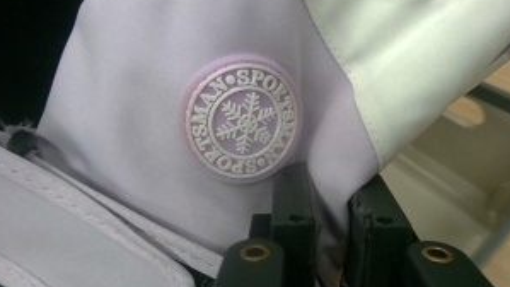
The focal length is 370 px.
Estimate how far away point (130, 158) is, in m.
0.10
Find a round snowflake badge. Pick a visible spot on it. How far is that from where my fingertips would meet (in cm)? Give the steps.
Where the fingertips would meet: pixel (317, 200), depth: about 11.2 cm
Round snowflake badge: pixel (243, 118), depth: about 9.2 cm
Forward = object depth - fingertip depth = 9.2 - 11.2 = -2.0 cm
Right of the fingertips: about -2.0 cm
Down from the fingertips: about -2.1 cm
Total distance = sqrt(forward^2 + right^2 + down^2) = sqrt((-2.0)^2 + (-2.0)^2 + (-2.1)^2) = 3.5 cm
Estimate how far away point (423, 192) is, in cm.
28.6
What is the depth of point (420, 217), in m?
0.27
